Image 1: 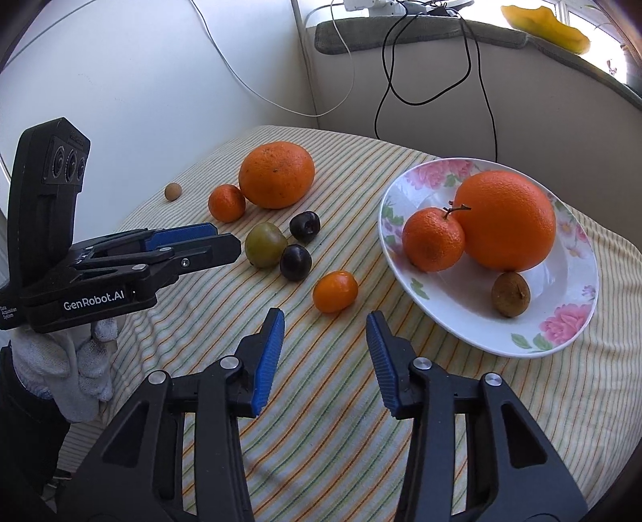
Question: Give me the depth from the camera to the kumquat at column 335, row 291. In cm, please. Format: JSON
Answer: {"result_cm": 14.0}

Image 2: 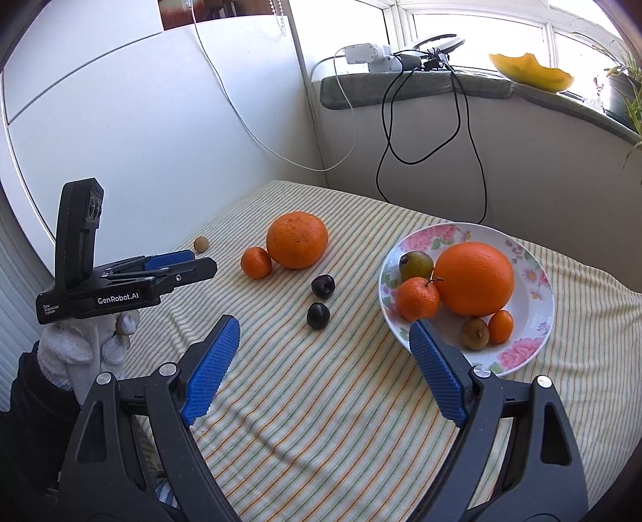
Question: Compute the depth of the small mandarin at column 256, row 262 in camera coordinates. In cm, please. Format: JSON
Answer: {"result_cm": 28.1}

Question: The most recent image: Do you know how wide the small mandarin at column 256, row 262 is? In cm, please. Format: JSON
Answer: {"result_cm": 3.9}

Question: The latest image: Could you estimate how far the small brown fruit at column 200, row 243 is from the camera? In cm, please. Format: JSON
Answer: {"result_cm": 36.0}

